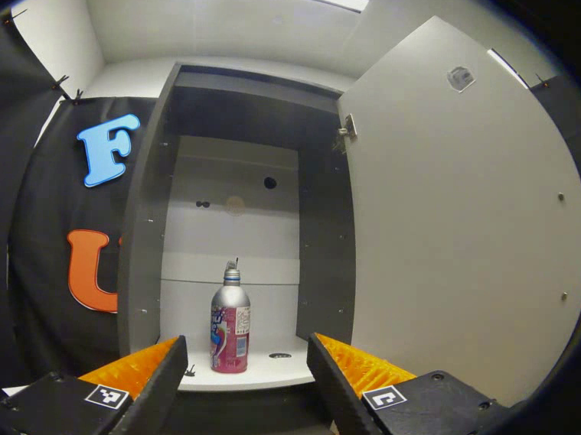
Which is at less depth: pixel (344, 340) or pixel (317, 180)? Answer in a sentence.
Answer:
Between pixel (317, 180) and pixel (344, 340), the nearer to the camera turns out to be pixel (344, 340).
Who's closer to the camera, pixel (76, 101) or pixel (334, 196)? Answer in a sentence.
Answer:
In the comparison between pixel (76, 101) and pixel (334, 196), the closer to the camera is pixel (334, 196).
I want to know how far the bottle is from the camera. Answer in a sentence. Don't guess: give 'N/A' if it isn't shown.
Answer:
From the viewpoint of this photo, the bottle is 0.302 m away.
